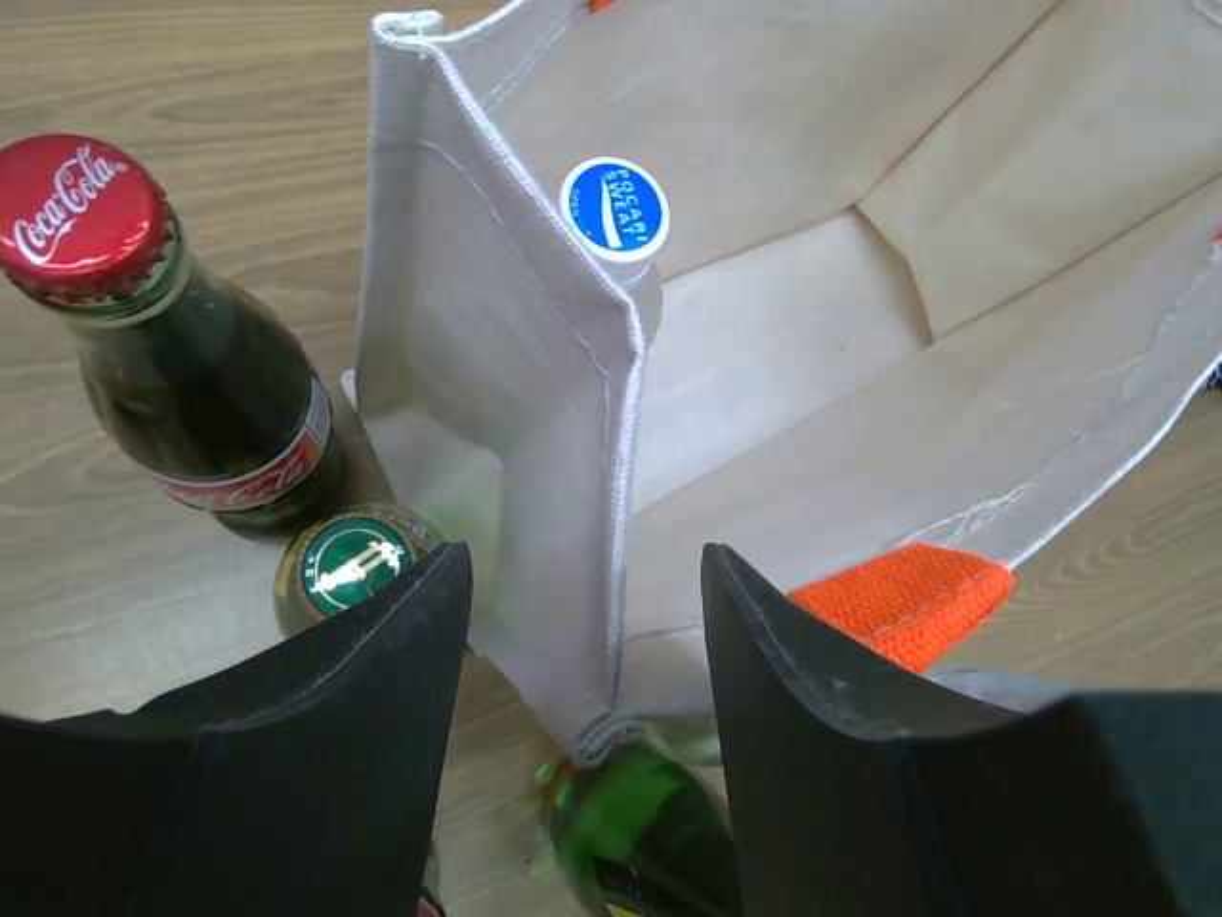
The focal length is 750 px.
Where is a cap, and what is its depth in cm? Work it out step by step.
Location: (86, 230)
Opposite edges: (85, 138), (85, 304)
Span in the image = 304 - 138 = 166 px
True span: about 2.7 cm
Depth = focal length * true span / span in the image = 750 * 2.7 / 166 = 12.2 cm
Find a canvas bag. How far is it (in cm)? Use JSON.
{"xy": [940, 262], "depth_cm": 41.0}
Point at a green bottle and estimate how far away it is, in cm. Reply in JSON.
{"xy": [638, 831], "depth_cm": 25.8}
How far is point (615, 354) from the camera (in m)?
0.14
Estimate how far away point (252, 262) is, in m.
0.36
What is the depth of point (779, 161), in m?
0.36
